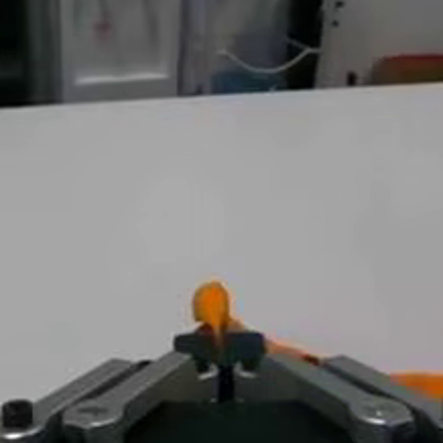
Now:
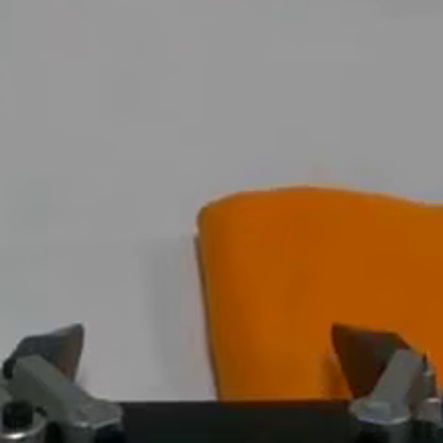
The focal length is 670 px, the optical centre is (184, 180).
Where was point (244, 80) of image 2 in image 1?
out of view
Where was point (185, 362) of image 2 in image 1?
out of view
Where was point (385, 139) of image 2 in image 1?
[29, 331]
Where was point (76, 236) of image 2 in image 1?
out of view
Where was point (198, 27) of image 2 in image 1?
out of view
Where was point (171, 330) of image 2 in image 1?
out of view
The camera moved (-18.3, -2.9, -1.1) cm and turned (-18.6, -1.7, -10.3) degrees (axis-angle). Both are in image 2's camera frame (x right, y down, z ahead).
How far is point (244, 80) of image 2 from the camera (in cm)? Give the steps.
In image 1: out of view, so can't triangulate
Depth ≈ 37.9 cm
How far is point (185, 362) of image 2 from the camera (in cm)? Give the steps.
In image 1: out of view, so can't triangulate
Depth ≈ 25.8 cm
